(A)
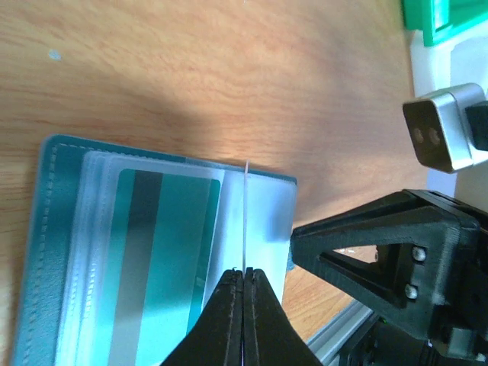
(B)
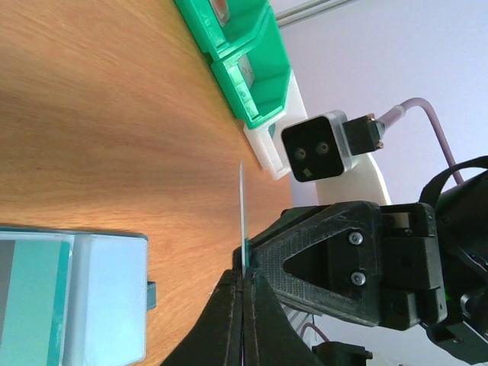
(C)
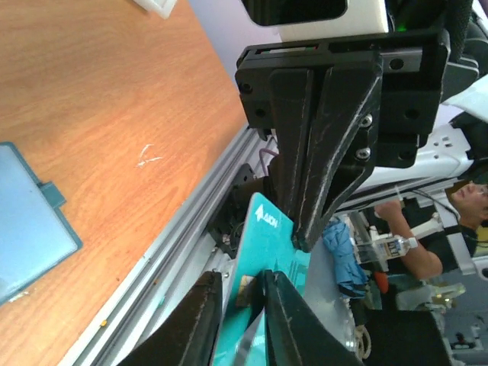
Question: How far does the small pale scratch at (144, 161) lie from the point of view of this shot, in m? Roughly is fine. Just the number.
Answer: 0.36

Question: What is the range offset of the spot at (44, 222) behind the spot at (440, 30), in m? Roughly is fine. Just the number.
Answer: 0.09

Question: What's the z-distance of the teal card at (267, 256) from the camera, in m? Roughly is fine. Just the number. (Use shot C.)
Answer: 0.10

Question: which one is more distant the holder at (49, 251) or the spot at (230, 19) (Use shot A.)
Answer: spot at (230, 19)

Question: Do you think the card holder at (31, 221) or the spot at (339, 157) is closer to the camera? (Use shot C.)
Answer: spot at (339, 157)

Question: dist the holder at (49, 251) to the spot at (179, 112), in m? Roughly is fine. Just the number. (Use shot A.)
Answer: 0.08

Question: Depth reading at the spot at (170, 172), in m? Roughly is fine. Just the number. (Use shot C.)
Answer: 0.39

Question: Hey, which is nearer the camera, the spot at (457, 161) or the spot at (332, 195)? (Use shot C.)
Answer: spot at (332, 195)

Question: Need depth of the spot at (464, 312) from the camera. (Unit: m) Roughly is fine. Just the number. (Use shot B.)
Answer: 0.22

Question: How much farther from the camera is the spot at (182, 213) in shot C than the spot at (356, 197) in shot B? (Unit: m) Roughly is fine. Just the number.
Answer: 0.19

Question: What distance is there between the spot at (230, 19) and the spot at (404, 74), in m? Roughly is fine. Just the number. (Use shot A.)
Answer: 0.32

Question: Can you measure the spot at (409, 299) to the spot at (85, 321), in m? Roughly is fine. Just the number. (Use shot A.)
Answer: 0.15

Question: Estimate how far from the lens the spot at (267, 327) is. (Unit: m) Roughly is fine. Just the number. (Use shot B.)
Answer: 0.06

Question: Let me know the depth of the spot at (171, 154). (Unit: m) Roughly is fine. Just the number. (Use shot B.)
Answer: 0.33

